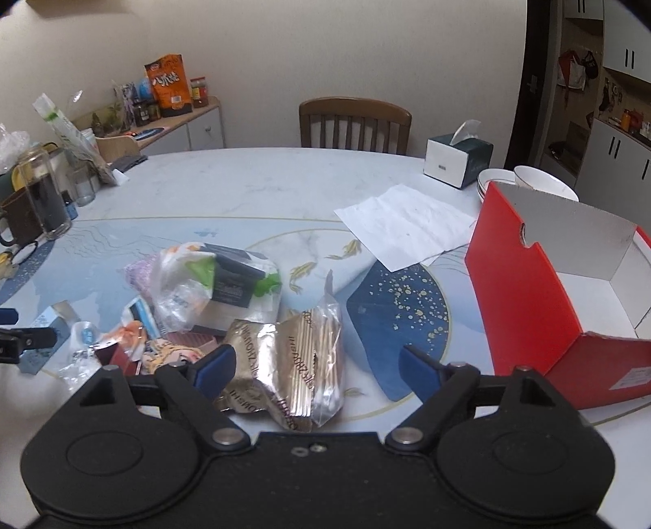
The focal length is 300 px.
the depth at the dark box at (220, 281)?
22.8 cm

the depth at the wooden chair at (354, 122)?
113.2 cm

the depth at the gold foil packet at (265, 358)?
19.2 cm

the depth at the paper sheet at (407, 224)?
39.3 cm

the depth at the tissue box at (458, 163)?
46.8 cm

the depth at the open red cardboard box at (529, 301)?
18.9 cm

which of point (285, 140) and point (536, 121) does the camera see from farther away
Point (536, 121)

